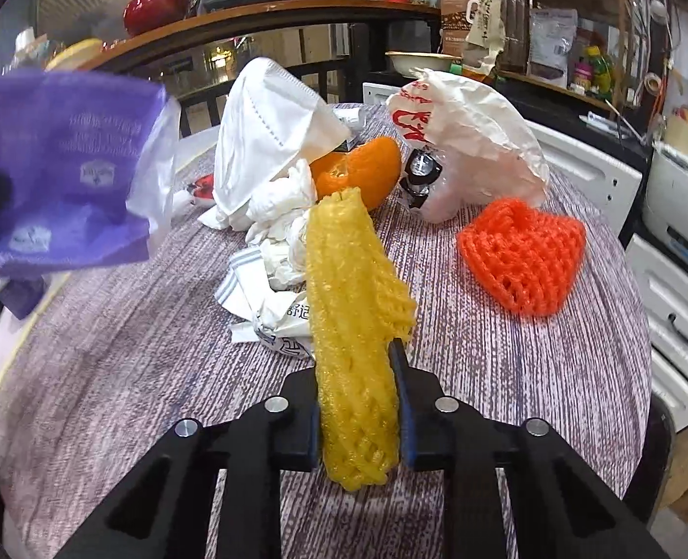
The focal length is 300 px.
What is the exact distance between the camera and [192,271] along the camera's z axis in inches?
8.15

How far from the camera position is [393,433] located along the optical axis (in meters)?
0.081

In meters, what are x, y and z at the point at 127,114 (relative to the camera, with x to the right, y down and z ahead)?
(-0.094, -0.069, 0.089)

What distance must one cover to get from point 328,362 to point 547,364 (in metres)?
0.118

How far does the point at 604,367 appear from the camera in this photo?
0.378 ft

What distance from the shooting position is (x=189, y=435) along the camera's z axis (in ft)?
0.208

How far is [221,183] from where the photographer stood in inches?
8.21

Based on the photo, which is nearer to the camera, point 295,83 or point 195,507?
point 195,507

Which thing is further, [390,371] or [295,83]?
[295,83]

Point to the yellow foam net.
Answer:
(355, 311)

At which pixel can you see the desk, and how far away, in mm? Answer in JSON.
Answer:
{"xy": [507, 373], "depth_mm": 128}

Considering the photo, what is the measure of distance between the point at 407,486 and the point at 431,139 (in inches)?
7.72

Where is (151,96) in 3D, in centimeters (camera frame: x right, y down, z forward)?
(-8.9, -8.2, 9.7)

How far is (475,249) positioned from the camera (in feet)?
0.490

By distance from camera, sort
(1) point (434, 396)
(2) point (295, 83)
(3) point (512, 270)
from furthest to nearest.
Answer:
(2) point (295, 83)
(3) point (512, 270)
(1) point (434, 396)

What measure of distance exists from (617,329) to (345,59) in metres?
1.571

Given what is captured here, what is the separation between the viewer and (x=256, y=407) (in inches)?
3.04

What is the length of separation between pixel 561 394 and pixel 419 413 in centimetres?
9.7

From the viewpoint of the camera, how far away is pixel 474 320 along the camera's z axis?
15.3 cm
